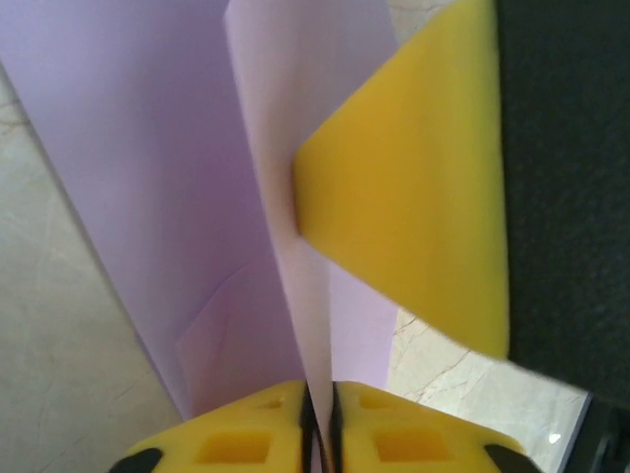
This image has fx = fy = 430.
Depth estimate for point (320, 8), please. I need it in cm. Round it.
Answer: roughly 11 centimetres
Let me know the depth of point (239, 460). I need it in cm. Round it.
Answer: roughly 7 centimetres
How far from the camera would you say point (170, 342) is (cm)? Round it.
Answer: roughly 8 centimetres
